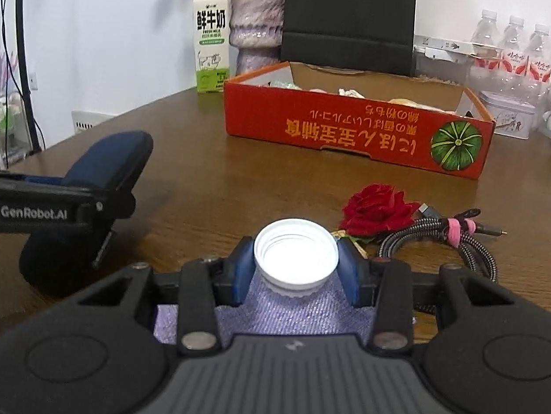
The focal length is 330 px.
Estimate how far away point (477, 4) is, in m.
0.54
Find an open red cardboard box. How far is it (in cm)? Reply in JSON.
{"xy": [357, 132], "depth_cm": 36.0}
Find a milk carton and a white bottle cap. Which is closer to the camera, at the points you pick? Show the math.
Milk carton: at (209, 39), depth ≈ 60.9 cm
White bottle cap: at (295, 248), depth ≈ 14.0 cm
Compare the depths: 14.0 < 60.9
Answer: white bottle cap
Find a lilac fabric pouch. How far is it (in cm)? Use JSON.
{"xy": [291, 312], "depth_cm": 16.1}
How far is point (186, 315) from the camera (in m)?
0.07
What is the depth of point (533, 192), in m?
0.31
